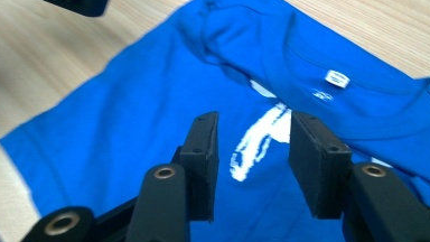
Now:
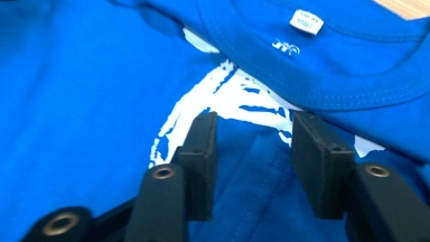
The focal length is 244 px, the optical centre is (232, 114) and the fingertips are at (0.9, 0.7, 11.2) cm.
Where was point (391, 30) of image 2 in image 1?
[398, 86]
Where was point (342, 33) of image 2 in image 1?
[362, 86]
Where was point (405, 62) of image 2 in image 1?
[407, 110]
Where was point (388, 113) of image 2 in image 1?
[394, 143]
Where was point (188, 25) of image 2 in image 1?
[254, 77]
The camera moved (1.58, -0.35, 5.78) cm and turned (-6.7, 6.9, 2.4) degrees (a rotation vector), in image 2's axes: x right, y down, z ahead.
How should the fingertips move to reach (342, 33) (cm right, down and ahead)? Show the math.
Same point in image 1: (362, 86)
Lens distortion: small
With the camera's turn undone = (362, 86) rotated by (6.7, -6.9, -2.4) degrees = (327, 54)
Disparity in y = 54 - 33 = 21 px
Pixels from centre = 54 - 114 = -60 px
Depth = (focal length × move down - pixels from centre × move ahead) / disparity = (244 × (-0.35) - (-60) × 5.78) / 21 = (-85.4 - (-346.8)) / 21 = 261.4 / 21 = 12.4 cm
Right of the camera = (x - centre x) × depth / focal length = (342 - 232) × 12.4 / 244 = 5.6 cm
Down from the camera = (y - centre y) × depth / focal length = (33 - 114) × 12.4 / 244 = -4.1 cm
From the fingertips = (right, down, depth) - fingertips = (5.6, -4.1, 12.4) - (0.9, 0.7, 11.2) = (4.7, -4.8, 1.2) cm
Would closing now pinch that exact spot? no
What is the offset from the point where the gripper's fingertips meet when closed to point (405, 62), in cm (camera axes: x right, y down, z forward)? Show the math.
Same point in image 1: (407, 110)
Lens distortion: small
With the camera's turn undone = (407, 110) rotated by (6.7, -6.9, -2.4) degrees = (366, 76)
Disparity in x = 366 - 405 = -39 px
Pixels from centre = 366 - 232 = 134 px
Depth = (focal length × move right - pixels from centre × move ahead) / disparity = (244 × 1.58 - 134 × 5.78) / (-39) = (385.52 - 774.52) / (-39) = -389 / (-39) = 10.0 cm
Right of the camera = (x - centre x) × depth / focal length = (405 - 232) × 10.0 / 244 = 7.1 cm
Down from the camera = (y - centre y) × depth / focal length = (62 - 114) × 10.0 / 244 = -2.1 cm
From the fingertips = (right, down, depth) - fingertips = (7.1, -2.1, 10.0) - (0.9, 0.7, 11.2) = (6.2, -2.8, -1.2) cm
Would closing now pinch that exact spot? no
